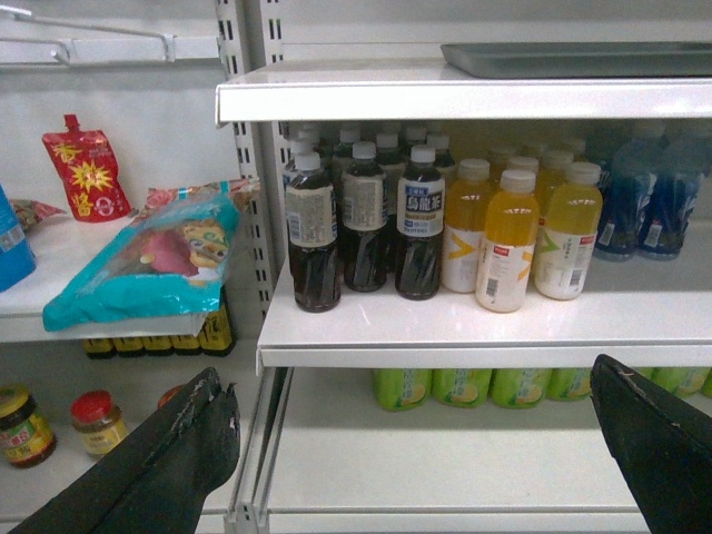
[INFO] nearest to cam (the spot at pixel [125, 59]|the teal snack bag @ [151, 261]): the teal snack bag @ [151, 261]
[INFO] measured depth of the spot at pixel [402, 409]: 80 centimetres
[INFO] measured depth of the spot at pixel [214, 178]: 82 centimetres
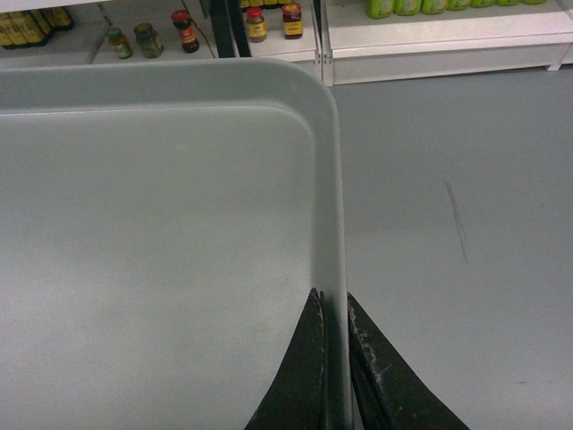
[INFO] nearest to cam (the spot at pixel [108, 184]|the spot at pixel [430, 38]): the spot at pixel [108, 184]
[INFO] measured depth of the spot at pixel [283, 16]: 130 centimetres
[INFO] measured depth of the tray @ [162, 225]: 12 centimetres
